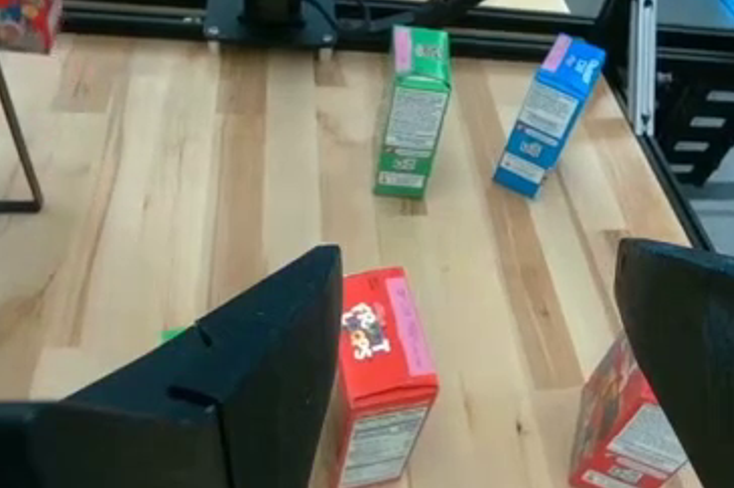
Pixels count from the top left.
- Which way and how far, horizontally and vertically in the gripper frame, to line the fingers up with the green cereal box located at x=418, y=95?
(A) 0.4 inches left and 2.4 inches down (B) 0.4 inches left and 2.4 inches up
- (A) 0.4 inches left and 2.4 inches down
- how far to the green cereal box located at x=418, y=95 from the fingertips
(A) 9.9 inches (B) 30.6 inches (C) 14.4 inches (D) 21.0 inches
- (C) 14.4 inches
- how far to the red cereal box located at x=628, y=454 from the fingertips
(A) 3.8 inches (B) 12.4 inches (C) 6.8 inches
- (B) 12.4 inches
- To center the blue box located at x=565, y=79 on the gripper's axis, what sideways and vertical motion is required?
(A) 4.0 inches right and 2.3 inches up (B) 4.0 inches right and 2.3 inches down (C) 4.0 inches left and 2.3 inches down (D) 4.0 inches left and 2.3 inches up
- (B) 4.0 inches right and 2.3 inches down
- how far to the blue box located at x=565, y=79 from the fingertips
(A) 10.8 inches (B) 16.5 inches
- (B) 16.5 inches
